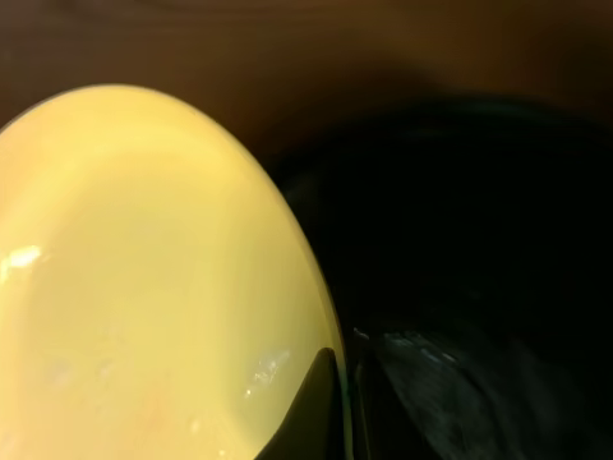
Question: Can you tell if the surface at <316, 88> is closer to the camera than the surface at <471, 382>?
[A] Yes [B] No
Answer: B

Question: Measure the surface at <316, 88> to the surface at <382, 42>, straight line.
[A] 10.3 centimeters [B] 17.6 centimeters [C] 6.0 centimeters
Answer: C

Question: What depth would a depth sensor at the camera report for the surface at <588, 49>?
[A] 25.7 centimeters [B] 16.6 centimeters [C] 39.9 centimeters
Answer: A

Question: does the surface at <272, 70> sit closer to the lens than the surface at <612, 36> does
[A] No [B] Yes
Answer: A

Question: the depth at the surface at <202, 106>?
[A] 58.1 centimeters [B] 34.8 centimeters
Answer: B

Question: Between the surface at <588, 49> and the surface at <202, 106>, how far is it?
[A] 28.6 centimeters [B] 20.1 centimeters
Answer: A

